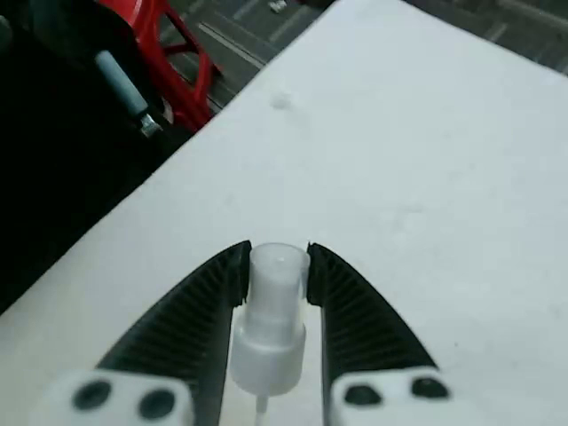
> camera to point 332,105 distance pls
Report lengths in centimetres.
approximately 42.8 centimetres
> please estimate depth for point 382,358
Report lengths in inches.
approximately 3.6 inches
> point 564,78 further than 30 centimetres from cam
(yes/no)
yes
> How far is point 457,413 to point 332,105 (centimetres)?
approximately 38.5 centimetres
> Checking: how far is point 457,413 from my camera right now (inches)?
approximately 2.9 inches
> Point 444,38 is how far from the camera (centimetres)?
approximately 41.8 centimetres
